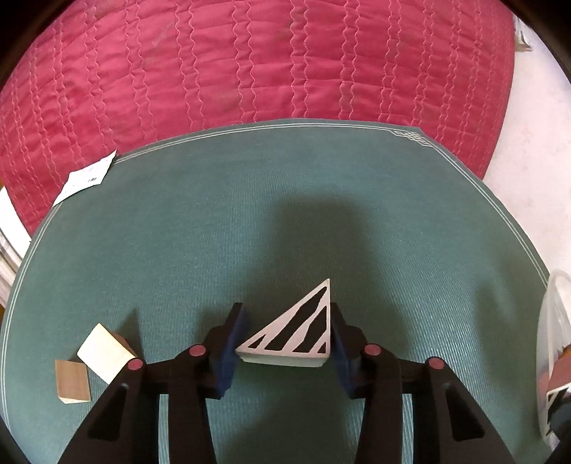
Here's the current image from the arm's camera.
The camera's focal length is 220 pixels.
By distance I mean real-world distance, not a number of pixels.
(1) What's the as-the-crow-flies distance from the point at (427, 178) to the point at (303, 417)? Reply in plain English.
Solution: The real-world distance between the point at (427, 178) and the point at (303, 417) is approximately 29.4 centimeters.
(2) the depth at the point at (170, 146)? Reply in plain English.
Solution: Measured from the camera, the point at (170, 146) is 29.8 centimeters away.
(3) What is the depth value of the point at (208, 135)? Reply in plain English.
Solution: The scene depth at the point at (208, 135) is 31.3 centimeters.
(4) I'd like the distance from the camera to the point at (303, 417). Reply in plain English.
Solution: From the lens, the point at (303, 417) is about 9.2 centimeters away.
